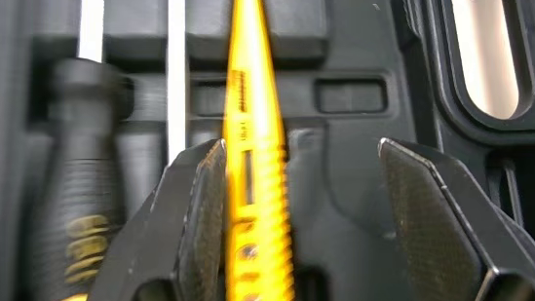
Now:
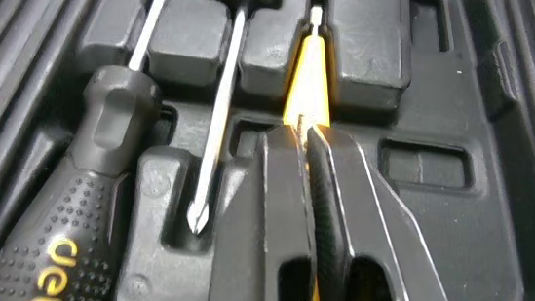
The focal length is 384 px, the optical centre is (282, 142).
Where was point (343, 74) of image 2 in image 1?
[274, 31]
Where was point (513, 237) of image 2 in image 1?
[418, 143]
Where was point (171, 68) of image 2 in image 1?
[124, 48]
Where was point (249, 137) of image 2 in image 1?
[205, 96]
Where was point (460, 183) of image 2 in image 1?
[379, 106]
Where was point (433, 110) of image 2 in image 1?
[354, 47]
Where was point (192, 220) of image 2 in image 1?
hidden
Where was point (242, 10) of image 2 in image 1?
out of view
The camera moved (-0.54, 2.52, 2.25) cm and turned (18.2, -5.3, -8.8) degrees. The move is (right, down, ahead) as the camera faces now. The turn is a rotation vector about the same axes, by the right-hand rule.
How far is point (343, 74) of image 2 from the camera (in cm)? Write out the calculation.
In image 1: (274, 31)
Lens distortion: small
With the camera's turn undone = (274, 31) rotated by (-18.2, 5.3, 8.8) degrees = (317, 158)
Disparity in y = 158 − 74 = 84 px
Pixels from centre = 158 − 142 = 16 px
Depth = (focal length × move down − pixels from centre × move ahead) ÷ disparity = (384 × 2.52 − 16 × 2.25) ÷ 84 = (967.68 − 36) ÷ 84 = 931.68 ÷ 84 = 11.1 cm
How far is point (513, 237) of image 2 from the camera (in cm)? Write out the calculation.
In image 1: (418, 143)
Lens distortion: small
With the camera's turn undone = (418, 143) rotated by (-18.2, 5.3, 8.8) degrees = (458, 298)
Disparity in y = 298 − 237 = 61 px
Pixels from centre = 298 − 142 = 156 px
Depth = (focal length × move down − pixels from centre × move ahead) ÷ disparity = (384 × 2.52 − 156 × 2.25) ÷ 61 = (967.68 − 351) ÷ 61 = 616.68 ÷ 61 = 10.1 cm
